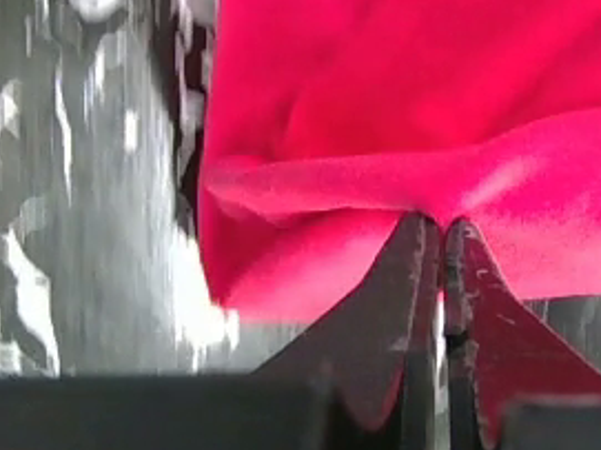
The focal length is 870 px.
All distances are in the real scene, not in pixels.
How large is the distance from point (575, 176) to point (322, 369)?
102 mm

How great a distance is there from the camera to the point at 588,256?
0.175 meters

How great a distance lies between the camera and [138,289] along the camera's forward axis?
1.089 feet

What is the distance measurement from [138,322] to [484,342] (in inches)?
10.21

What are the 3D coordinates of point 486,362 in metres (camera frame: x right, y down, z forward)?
(0.018, 0.013, 0.084)

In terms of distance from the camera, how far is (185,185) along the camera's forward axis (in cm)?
32.1

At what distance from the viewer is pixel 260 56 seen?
0.304m

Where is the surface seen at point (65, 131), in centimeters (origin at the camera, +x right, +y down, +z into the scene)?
(-7.7, -3.2, 30.4)

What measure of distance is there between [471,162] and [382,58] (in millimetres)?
154

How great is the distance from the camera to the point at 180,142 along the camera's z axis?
12.40 inches

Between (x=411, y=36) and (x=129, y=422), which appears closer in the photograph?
(x=129, y=422)

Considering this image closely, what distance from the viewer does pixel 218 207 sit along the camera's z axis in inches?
12.39

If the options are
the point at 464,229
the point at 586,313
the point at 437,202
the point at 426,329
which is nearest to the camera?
the point at 426,329

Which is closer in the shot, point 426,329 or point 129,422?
point 129,422

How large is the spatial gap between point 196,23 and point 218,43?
0.40 inches

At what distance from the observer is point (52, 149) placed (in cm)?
30.5

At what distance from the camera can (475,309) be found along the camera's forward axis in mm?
100

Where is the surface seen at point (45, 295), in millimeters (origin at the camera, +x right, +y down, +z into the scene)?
(-87, 23, 324)

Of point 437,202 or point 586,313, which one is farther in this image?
point 586,313

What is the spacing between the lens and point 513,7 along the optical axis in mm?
317

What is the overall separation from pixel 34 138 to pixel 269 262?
0.286ft

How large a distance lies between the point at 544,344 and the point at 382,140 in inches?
9.11

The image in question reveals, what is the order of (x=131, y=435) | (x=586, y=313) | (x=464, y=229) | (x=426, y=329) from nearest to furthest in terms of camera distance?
(x=131, y=435), (x=426, y=329), (x=464, y=229), (x=586, y=313)
